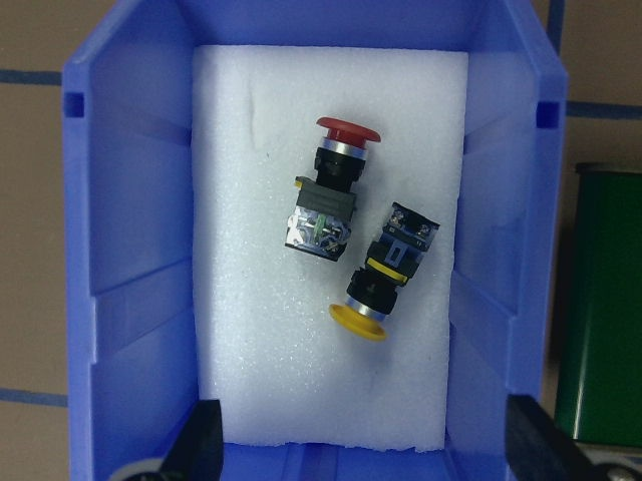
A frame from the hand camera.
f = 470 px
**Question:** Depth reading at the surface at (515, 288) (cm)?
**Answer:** 19.2 cm

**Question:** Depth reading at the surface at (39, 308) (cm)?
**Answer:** 34.4 cm

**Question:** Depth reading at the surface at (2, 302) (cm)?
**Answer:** 34.5 cm

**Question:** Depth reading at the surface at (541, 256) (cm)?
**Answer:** 18.5 cm

